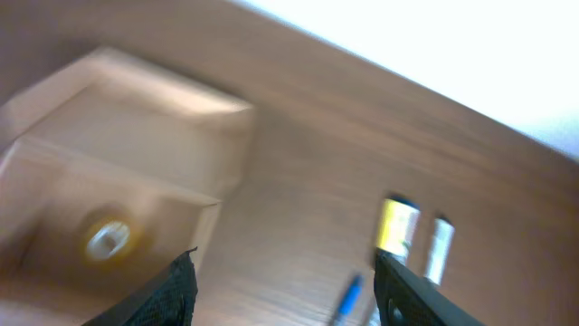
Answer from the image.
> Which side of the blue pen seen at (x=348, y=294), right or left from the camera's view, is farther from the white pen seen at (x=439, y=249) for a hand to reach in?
left
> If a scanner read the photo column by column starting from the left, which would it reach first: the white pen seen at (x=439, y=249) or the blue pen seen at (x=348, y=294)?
the blue pen
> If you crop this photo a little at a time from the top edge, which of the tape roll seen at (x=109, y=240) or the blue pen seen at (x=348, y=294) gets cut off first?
the tape roll
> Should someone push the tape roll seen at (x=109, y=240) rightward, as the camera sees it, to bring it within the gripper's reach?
yes
